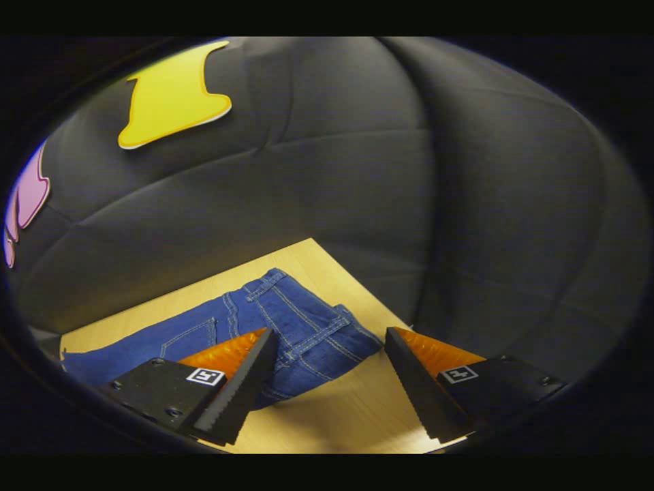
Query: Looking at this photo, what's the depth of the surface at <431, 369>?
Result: 7.3 centimeters
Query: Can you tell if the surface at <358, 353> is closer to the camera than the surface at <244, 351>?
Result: nope
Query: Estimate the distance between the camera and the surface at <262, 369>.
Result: 10.1 centimeters
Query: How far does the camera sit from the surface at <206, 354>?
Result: 8.7 centimeters
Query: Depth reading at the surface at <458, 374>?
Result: 5.7 centimeters
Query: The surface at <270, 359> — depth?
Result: 12.2 centimeters
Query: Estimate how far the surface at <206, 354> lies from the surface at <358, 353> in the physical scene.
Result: 11.8 centimeters
